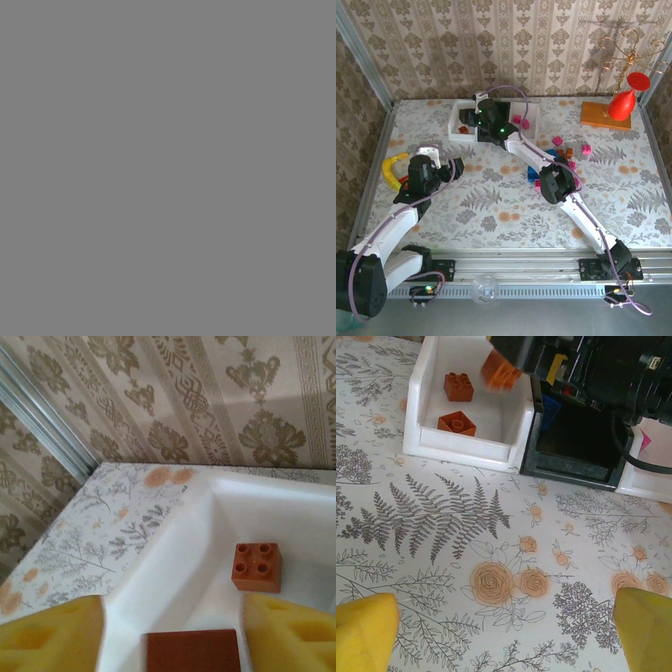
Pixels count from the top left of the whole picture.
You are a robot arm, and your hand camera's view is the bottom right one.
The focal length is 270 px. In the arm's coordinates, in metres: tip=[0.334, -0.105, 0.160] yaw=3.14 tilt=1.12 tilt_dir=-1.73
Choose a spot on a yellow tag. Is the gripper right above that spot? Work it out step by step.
Yellow tag: at (556, 367)
Where the gripper would land: (449, 660)
Offset right in the image ≈ 0.040 m
Offset up in the image ≈ 0.170 m
Image right, in the arm's axes = (cos(yaw), sin(yaw)) = (cos(3.14), sin(3.14)) = (-1.000, 0.002)
Image up, in the arm's axes = (-sin(yaw), cos(yaw)) = (-0.002, -1.000)
Move = offset right × image right + offset up × image up = 0.040 × (-1.000, 0.002) + 0.170 × (-0.002, -1.000) = (-0.040, -0.170) m
Target = tip + move = (0.334, -0.105) + (-0.040, -0.170) = (0.294, -0.275) m
Distance to move = √((-0.040)² + (-0.170)²) = 0.175 m
Lined up (within 0.02 m)? 0.175 ≥ 0.02, so no
